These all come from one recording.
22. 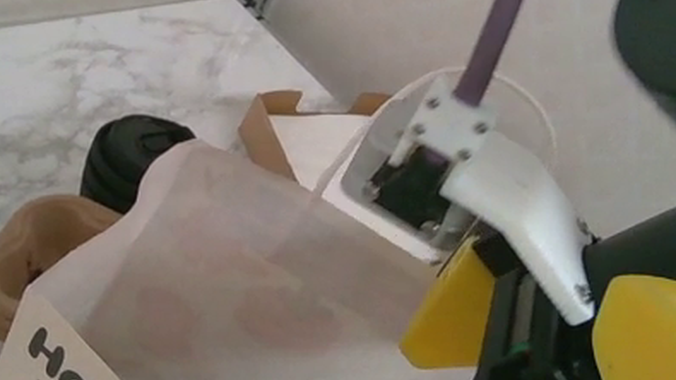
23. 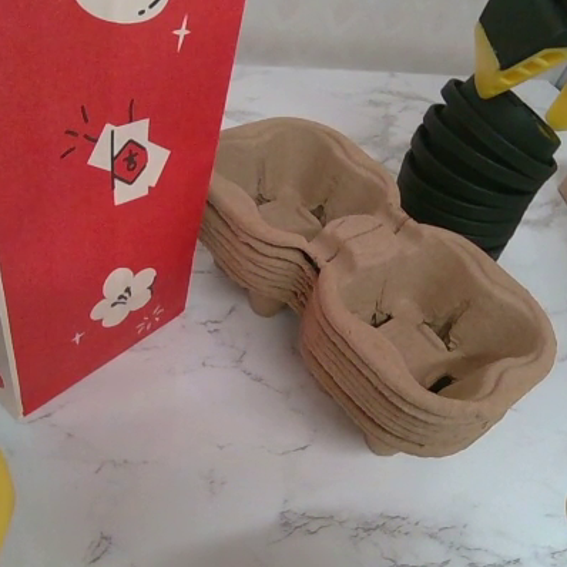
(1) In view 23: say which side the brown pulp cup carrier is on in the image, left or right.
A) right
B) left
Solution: A
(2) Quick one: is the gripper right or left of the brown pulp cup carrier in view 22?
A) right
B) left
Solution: A
